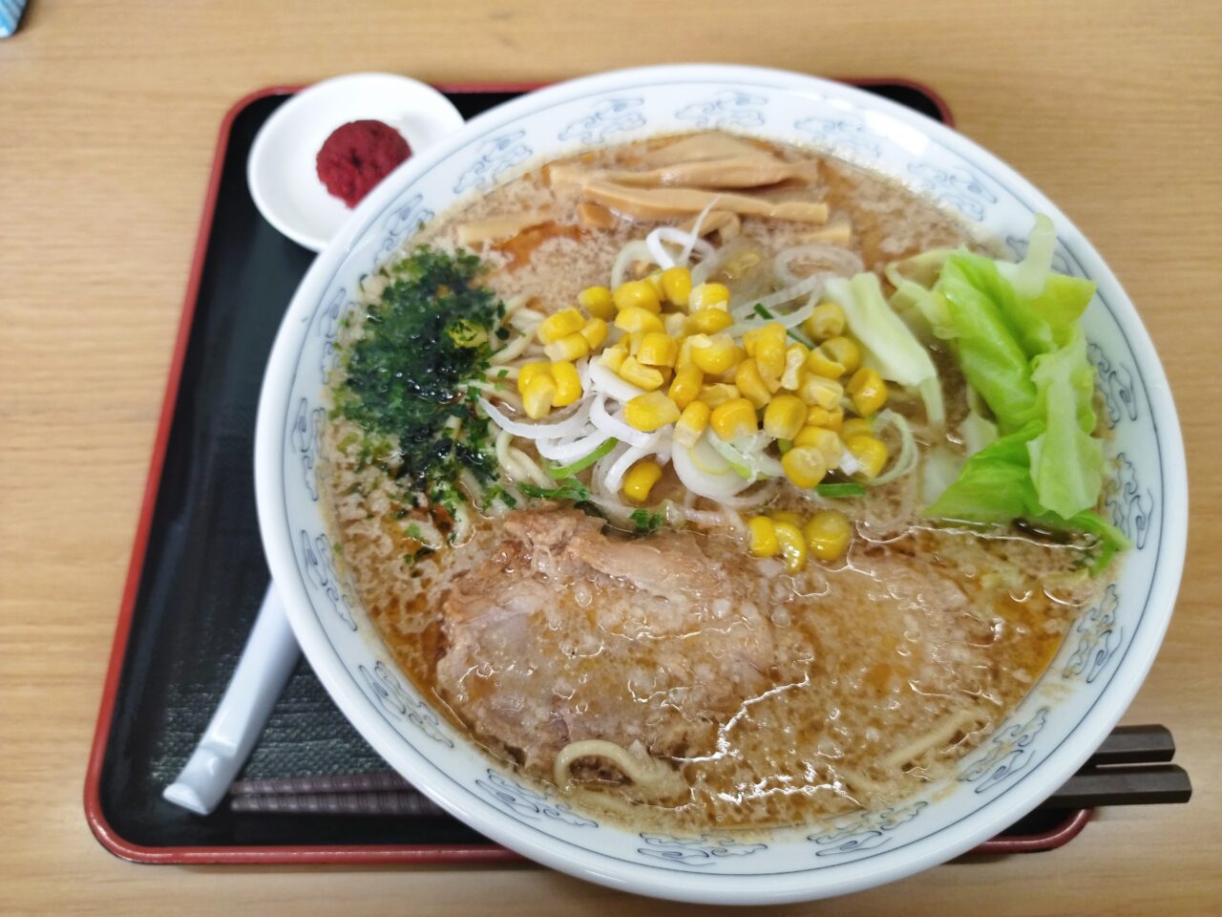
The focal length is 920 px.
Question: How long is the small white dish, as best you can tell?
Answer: 6.7 centimeters.

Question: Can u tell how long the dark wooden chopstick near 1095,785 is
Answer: 21.1 centimeters.

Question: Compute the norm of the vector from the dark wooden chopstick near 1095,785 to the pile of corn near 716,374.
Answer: 12.3 centimeters.

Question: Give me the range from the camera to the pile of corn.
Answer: 21.7 centimeters.

